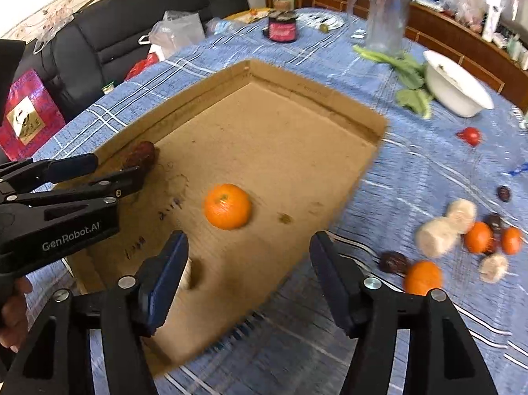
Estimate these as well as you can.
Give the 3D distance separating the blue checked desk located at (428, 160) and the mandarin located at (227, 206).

approximately 9.4 in

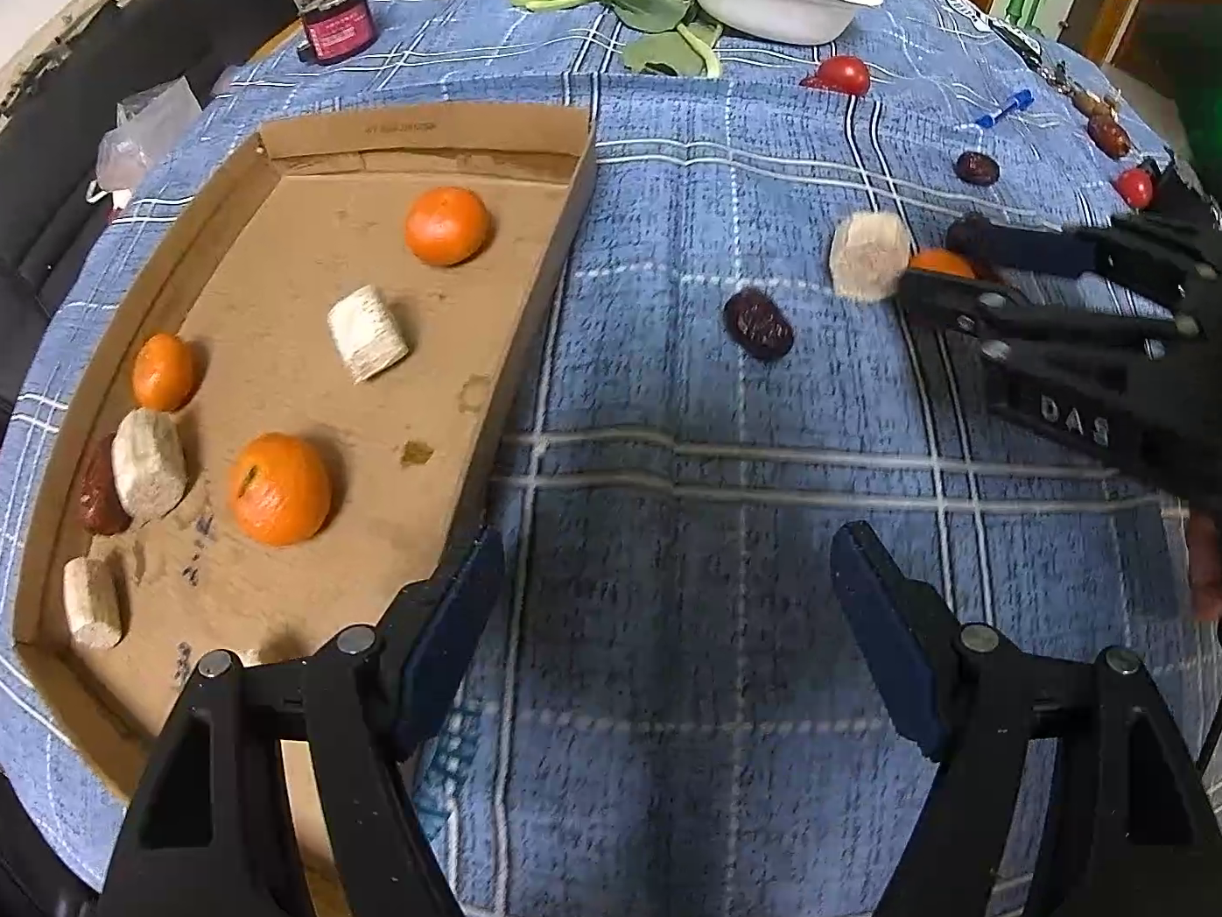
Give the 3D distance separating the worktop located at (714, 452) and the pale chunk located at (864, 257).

approximately 3.7 in

